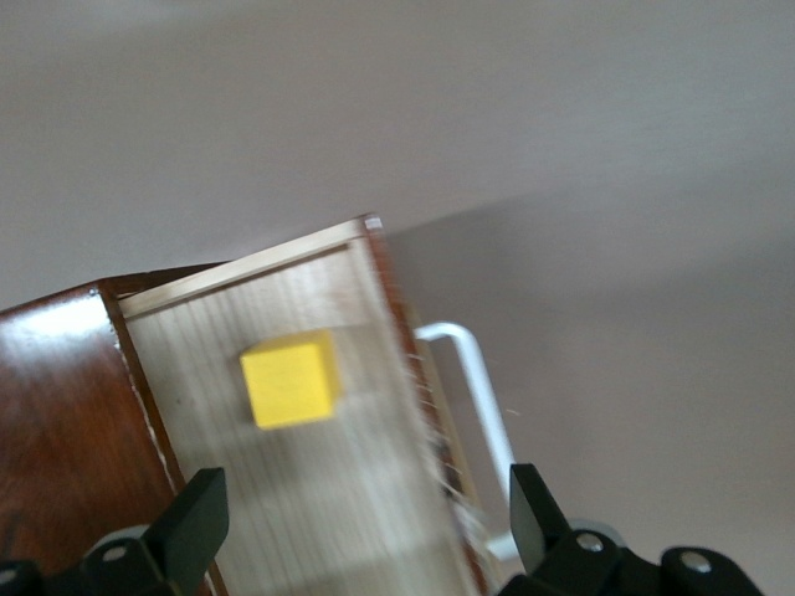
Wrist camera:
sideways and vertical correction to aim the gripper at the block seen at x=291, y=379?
You'd go 0.051 metres left and 0.002 metres up.

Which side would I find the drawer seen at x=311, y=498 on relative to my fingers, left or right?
Should be left.

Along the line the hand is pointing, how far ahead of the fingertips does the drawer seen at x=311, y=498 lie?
Approximately 0.172 metres.

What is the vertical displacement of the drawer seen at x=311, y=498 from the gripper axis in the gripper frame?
Offset is 0.104 metres down.

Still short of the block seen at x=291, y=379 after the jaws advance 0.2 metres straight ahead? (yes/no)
no

